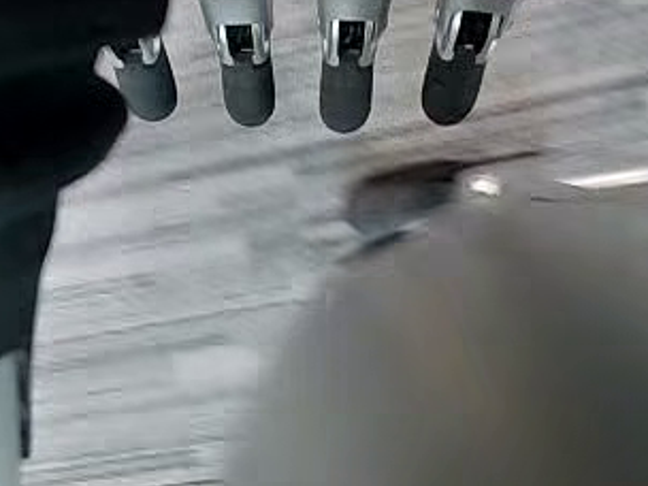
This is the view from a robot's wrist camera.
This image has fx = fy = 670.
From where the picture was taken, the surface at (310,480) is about 5.5 in away.
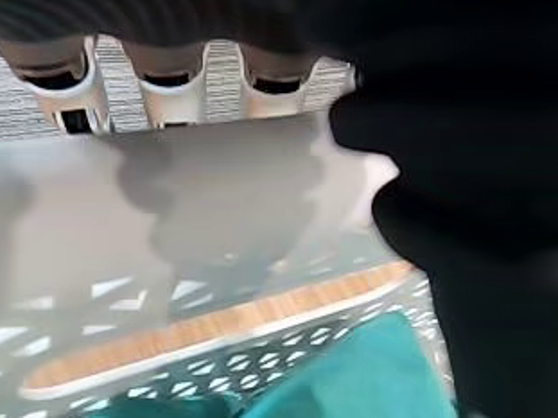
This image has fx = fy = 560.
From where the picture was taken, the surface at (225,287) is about 4.6 in away.
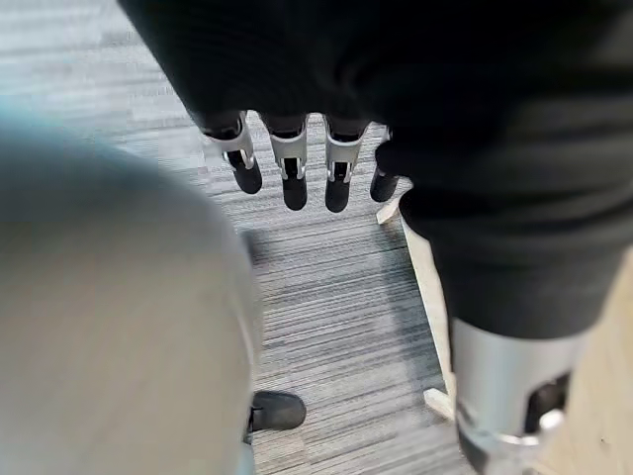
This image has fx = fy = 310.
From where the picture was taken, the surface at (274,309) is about 22.5 in away.
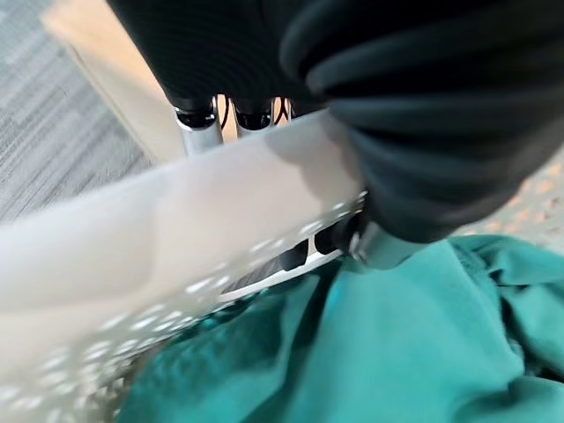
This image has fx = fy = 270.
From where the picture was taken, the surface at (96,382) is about 4.2 in away.
